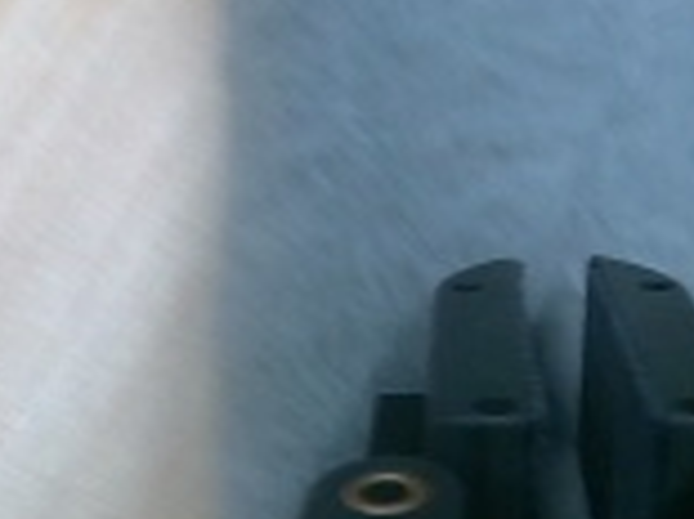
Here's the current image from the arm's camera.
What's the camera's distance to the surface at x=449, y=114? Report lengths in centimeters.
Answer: 15.1 cm.
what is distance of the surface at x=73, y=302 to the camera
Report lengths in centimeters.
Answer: 14.2 cm.
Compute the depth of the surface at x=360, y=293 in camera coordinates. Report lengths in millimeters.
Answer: 134 mm.
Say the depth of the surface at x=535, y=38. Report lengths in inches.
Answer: 6.2 in.
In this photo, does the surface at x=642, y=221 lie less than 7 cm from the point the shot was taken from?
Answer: No.
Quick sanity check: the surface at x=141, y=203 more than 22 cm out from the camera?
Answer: No.
